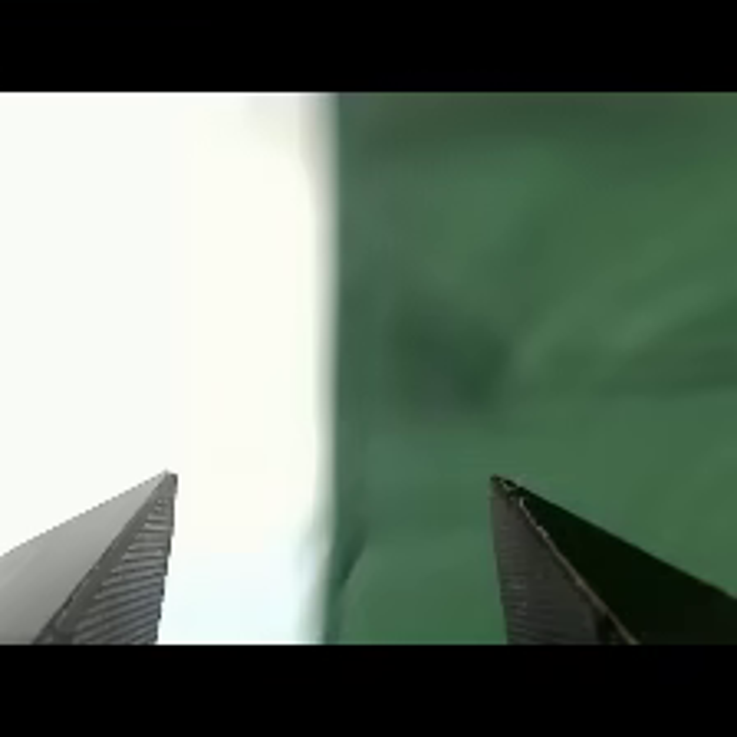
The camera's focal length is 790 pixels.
For this image, is the camera closer to the point at (455, 452) or not, when compared with the point at (278, 152)? (yes/no)
=> no
Compute the norm of the vector from the point at (455, 452) to the point at (488, 393).
=> 0.023m
Which is the more faraway one, the point at (21, 231) or the point at (370, 482)?
=> the point at (370, 482)
Find which of the point at (182, 228) and the point at (488, 393) lies farther from the camera.
=> the point at (488, 393)
What distance separates the point at (560, 310) from the camera?
=> 0.237m
